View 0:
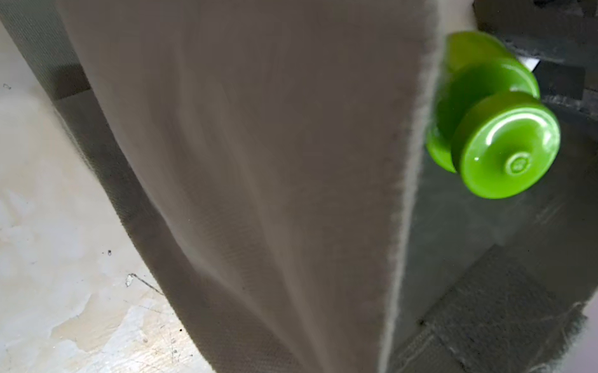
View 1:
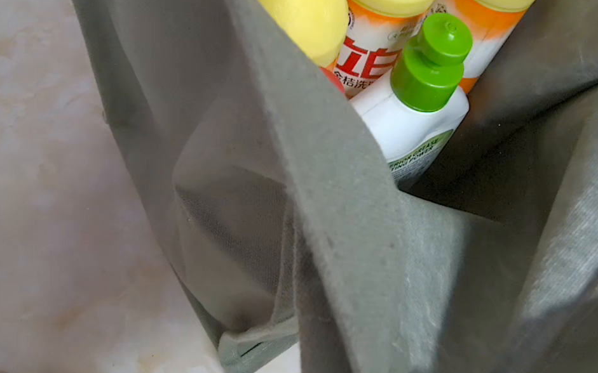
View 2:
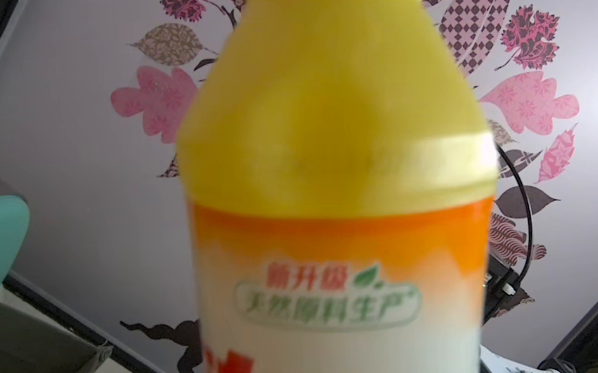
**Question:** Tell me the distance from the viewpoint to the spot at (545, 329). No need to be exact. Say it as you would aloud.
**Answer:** twenty-seven inches

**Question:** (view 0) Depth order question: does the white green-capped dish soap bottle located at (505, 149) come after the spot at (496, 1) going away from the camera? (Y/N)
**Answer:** N

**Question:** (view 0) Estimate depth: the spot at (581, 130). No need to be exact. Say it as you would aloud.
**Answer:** five inches

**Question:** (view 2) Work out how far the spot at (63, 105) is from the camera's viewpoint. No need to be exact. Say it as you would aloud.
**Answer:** twenty-nine inches

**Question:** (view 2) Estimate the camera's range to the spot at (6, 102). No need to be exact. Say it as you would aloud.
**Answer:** twenty-nine inches

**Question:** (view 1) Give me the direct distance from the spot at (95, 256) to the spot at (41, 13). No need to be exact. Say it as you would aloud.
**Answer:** eight inches

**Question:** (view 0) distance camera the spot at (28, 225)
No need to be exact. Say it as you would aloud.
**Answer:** ten inches

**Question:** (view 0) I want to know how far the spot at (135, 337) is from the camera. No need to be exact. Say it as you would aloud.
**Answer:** eleven inches

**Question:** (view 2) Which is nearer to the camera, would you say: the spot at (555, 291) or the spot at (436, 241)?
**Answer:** the spot at (436, 241)

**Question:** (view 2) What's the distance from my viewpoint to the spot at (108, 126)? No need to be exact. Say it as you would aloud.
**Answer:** twenty-nine inches

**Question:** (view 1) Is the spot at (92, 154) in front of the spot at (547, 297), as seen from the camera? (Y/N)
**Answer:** N

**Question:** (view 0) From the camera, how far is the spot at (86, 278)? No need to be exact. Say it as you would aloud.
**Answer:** eleven inches

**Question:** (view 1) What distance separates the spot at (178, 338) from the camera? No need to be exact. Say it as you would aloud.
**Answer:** twelve inches

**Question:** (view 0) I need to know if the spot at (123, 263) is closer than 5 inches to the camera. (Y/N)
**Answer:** N

